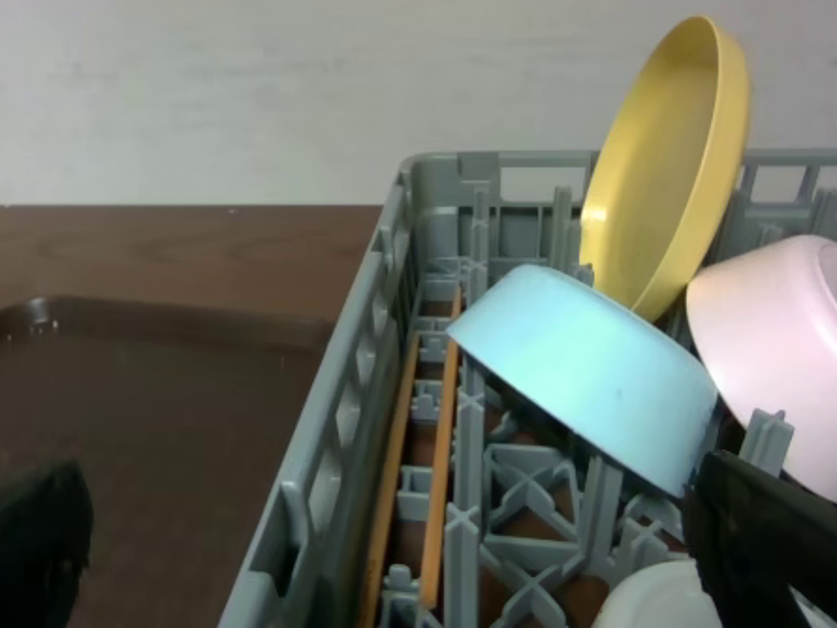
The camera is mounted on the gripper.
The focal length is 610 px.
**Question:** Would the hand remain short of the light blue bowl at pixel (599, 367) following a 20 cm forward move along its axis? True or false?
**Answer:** false

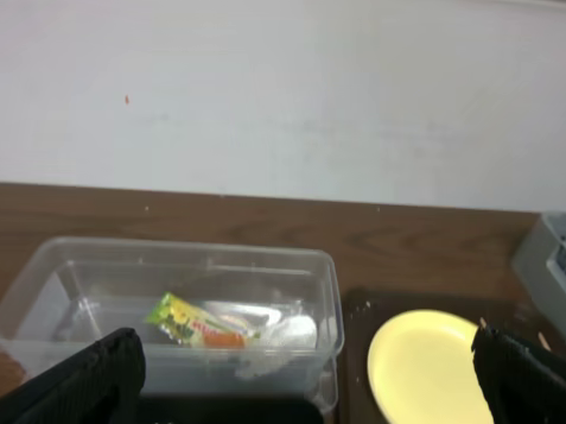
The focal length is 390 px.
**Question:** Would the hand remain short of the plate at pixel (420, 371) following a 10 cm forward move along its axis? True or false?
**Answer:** true

